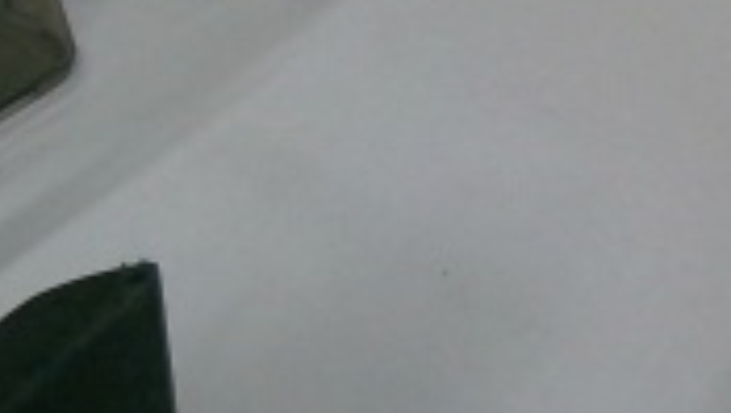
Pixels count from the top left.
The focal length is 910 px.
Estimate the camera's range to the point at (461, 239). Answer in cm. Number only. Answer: 17.8
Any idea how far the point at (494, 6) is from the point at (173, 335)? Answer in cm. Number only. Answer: 11.7
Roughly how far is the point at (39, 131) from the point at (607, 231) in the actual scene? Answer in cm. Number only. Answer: 11.8
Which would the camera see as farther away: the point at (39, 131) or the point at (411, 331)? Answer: point at (39, 131)
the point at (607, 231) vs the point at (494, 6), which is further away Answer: point at (494, 6)
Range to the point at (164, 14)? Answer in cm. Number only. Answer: 22.4
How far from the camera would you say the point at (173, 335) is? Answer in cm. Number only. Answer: 16.5
